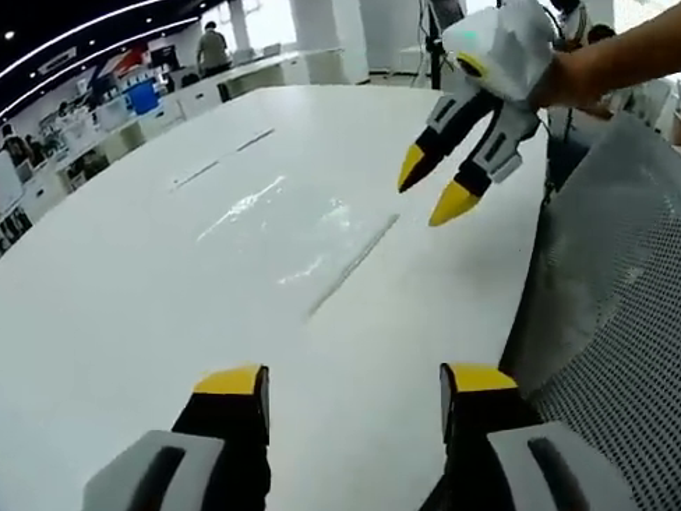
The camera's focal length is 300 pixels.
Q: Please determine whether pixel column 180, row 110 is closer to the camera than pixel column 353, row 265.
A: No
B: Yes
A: A
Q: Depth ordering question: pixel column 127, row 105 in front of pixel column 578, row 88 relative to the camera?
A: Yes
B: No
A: B
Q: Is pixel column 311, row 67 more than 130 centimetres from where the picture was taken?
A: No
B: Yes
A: B
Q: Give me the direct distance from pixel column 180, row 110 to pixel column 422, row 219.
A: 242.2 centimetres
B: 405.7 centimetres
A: A
